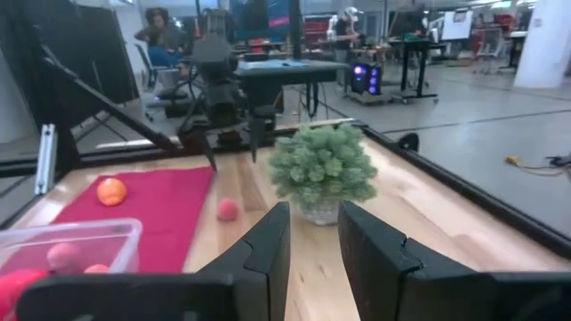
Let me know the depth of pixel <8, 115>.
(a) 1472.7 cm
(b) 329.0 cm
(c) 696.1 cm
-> b
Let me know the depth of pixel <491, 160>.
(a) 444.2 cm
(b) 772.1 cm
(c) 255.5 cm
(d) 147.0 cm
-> c
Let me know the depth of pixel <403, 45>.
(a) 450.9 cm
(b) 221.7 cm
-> a
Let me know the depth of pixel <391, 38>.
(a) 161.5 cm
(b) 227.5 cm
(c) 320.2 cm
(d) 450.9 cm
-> d
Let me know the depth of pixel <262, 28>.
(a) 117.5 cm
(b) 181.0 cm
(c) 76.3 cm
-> a
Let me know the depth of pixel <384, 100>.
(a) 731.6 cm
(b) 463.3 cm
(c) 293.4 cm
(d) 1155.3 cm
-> b
